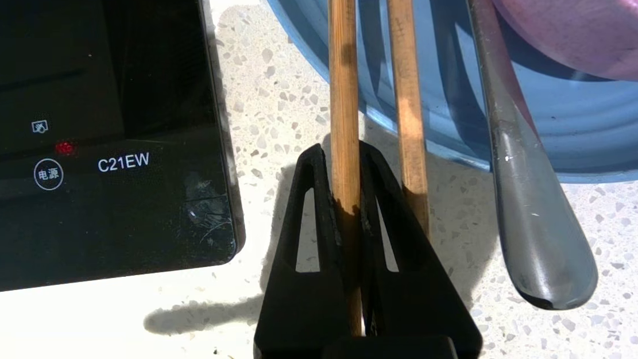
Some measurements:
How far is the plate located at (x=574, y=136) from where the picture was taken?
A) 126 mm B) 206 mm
A) 126 mm
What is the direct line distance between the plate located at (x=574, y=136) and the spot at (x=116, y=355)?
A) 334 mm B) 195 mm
B) 195 mm
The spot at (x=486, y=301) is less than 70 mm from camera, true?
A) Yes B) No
B) No
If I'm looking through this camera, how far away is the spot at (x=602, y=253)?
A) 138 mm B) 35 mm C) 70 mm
A) 138 mm
